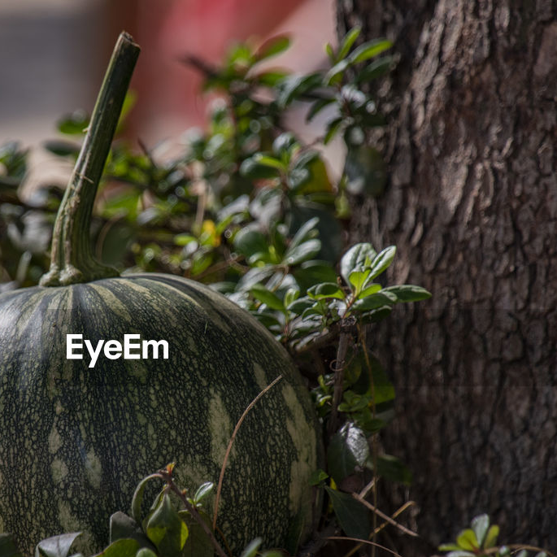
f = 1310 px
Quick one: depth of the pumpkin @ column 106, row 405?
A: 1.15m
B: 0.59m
B
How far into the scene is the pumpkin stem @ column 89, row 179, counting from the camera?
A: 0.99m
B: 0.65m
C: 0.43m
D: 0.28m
B
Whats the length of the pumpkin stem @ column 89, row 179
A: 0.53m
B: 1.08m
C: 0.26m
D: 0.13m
D
